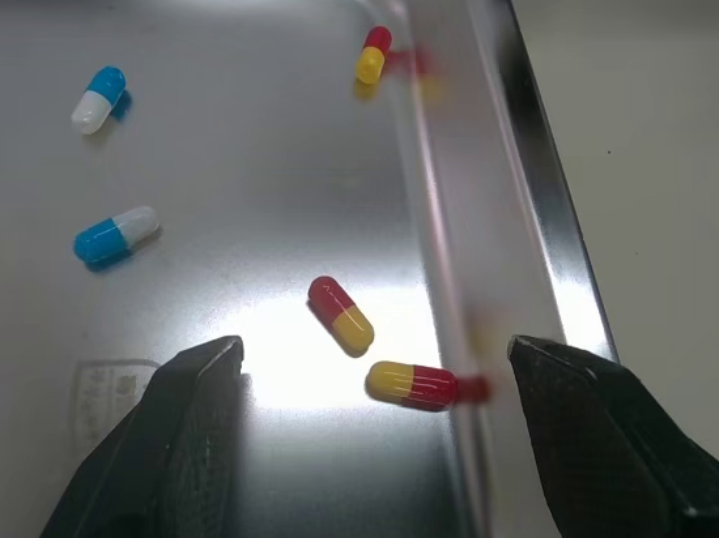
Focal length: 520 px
Pick the blue-and-white capsule located at (106,86) as your reference: is the red-and-yellow capsule located at (417,387) to the left or to the right in the frame?
right
Vertically in the image, from the red-and-yellow capsule located at (417,387) to the blue-and-white capsule located at (106,86): up or down?
up
